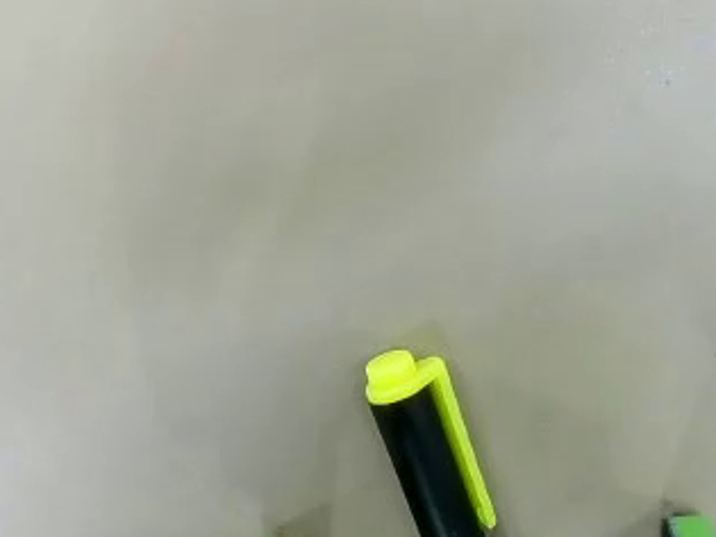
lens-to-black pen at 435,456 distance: 5 inches
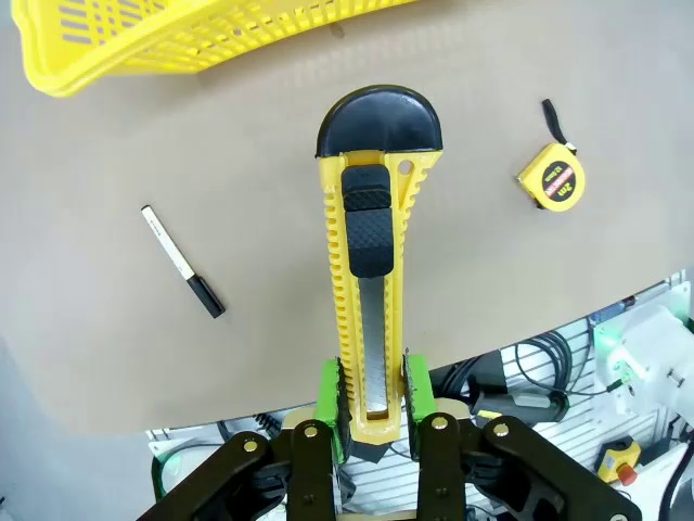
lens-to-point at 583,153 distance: 13 inches
